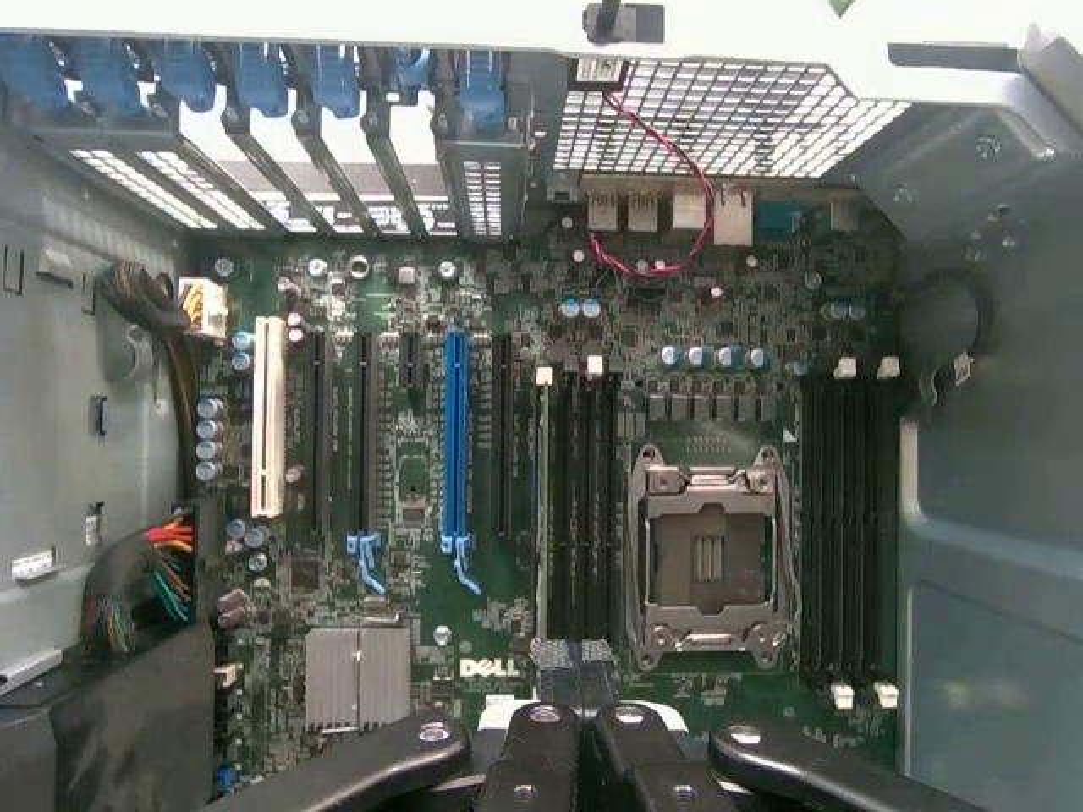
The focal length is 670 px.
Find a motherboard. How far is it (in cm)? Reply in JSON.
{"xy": [550, 460], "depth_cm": 30.4}
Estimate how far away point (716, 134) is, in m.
0.236
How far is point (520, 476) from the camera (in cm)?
30.6
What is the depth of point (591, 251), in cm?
30.9
